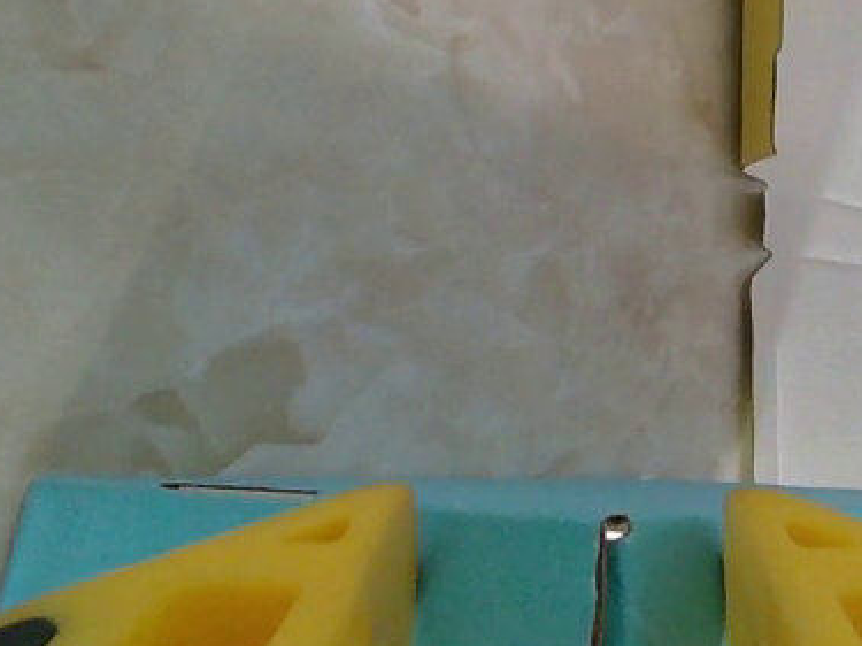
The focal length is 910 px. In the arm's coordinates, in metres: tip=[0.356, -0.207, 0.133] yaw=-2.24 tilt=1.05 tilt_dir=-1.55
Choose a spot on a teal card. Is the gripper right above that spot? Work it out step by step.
Teal card: at (509, 612)
Where the gripper would land: (567, 533)
Gap right in the image ≈ -0.003 m
Gap up in the image ≈ -0.009 m
Image right, in the arm's axes = (cos(yaw), sin(yaw)) = (cos(-2.24), sin(-2.24)) = (-0.620, -0.784)
Image up, in the arm's axes = (-sin(yaw), cos(yaw)) = (0.784, -0.620)
Move = gap right * image right + gap up * image up = -0.003 * (-0.620, -0.784) + (-0.009) * (0.784, -0.620) = (-0.005, 0.008) m
Target = tip + move = (0.356, -0.207) + (-0.005, 0.008) = (0.351, -0.199) m
Distance to move = sqrt((-0.005)^2 + 0.008^2) = 0.009 m
Lined up (within 0.02 m)? 0.009 < 0.02, so yes
